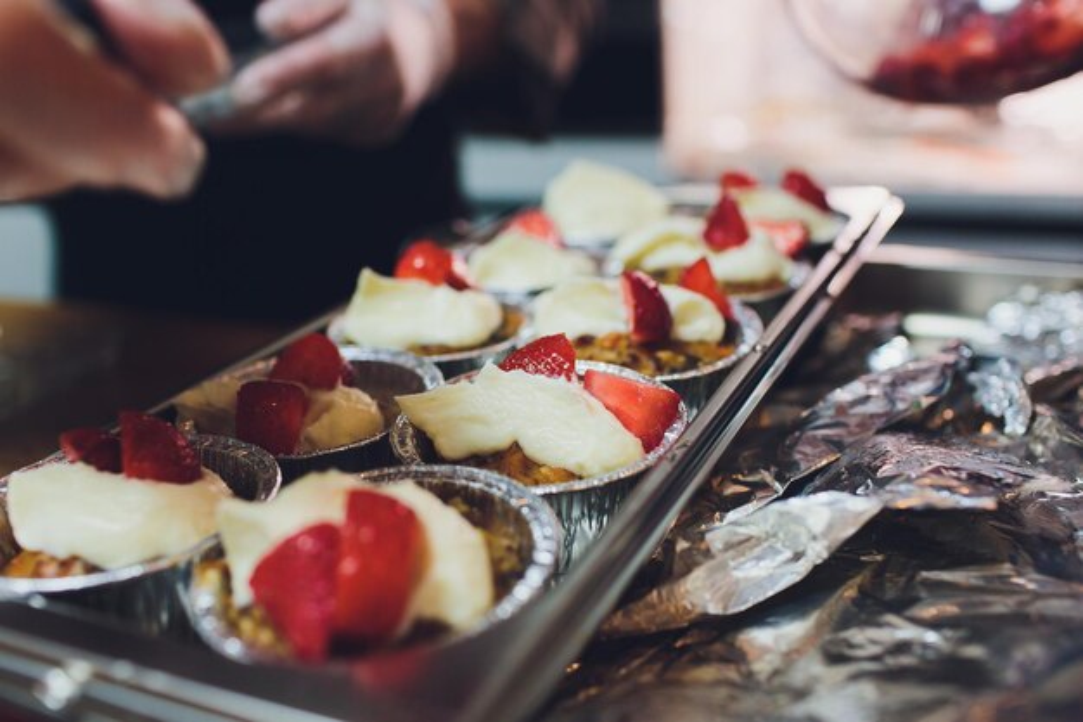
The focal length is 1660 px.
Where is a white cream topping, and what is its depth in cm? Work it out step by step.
Location: (326, 502)
Edge pixels: (218, 509), (492, 575)
Size in the image = √((492 − 218)² + (575 − 509)²) = 282 px
Real size ≈ 6.0 cm
Distance from the camera = focal length × real size / size in the image = 1660 × 6.0 / 282 = 35.3 cm
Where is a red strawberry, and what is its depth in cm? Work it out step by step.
Location: (376, 567)
Edge pixels: (365, 641), (386, 496)
Size in the image = √((386 − 365)² + (641 − 496)²) = 147 px
Real size ≈ 3.0 cm
Distance from the camera = focal length × real size / size in the image = 1660 × 3.0 / 147 = 33.9 cm
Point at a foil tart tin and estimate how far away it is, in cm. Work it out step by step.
Location: (478, 508)
Edge pixels: (191, 618), (554, 518)
Size in the image = √((554 − 191)² + (618 − 518)²) = 377 px
Real size ≈ 8.6 cm
Distance from the camera = focal length × real size / size in the image = 1660 × 8.6 / 377 = 37.9 cm
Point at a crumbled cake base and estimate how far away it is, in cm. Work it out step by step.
Location: (275, 644)
Edge pixels: (224, 617), (518, 572)
Size in the image = √((518 − 224)² + (617 − 572)²) = 297 px
Real size ≈ 6.3 cm
Distance from the camera = focal length × real size / size in the image = 1660 × 6.3 / 297 = 35.2 cm
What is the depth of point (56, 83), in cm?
47.6
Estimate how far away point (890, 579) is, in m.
0.399
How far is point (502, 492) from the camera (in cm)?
39.1
